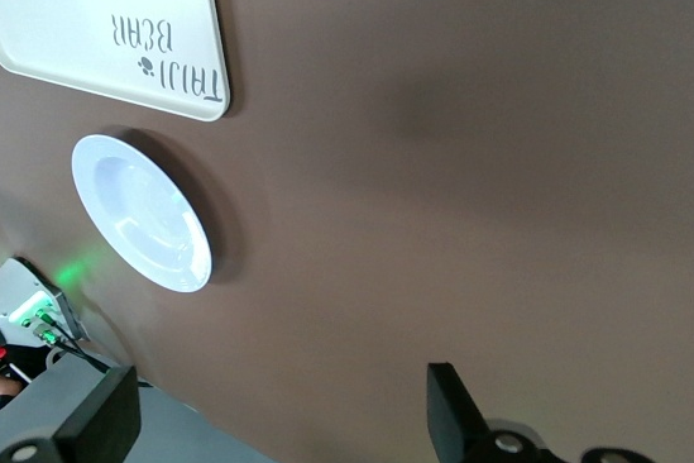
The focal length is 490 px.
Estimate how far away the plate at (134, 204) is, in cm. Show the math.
Actual span ~ 21.5 cm
Opposite edges: (83, 138), (199, 287)
Span in the image = sqrt((199 - 83)**2 + (287 - 138)**2) = 189 px
Depth = focal length * actual span / span in the image = 490 * 21.5 / 189 = 55.7 cm
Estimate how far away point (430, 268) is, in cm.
41.4
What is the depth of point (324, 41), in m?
0.352
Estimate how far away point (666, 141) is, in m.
0.268
